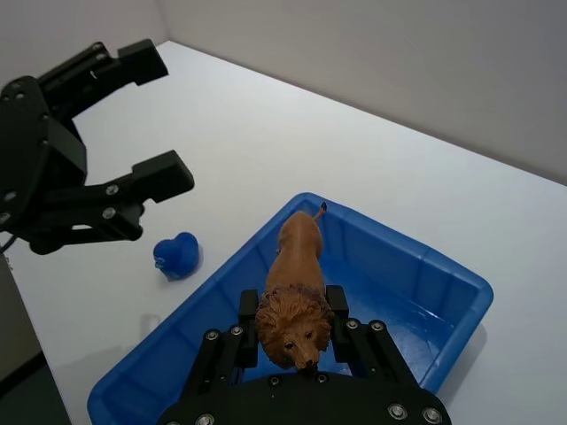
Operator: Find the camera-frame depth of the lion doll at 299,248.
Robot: Looks like 17.6 centimeters.
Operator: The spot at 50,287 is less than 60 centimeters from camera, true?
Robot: yep
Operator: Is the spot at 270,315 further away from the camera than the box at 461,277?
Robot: nope
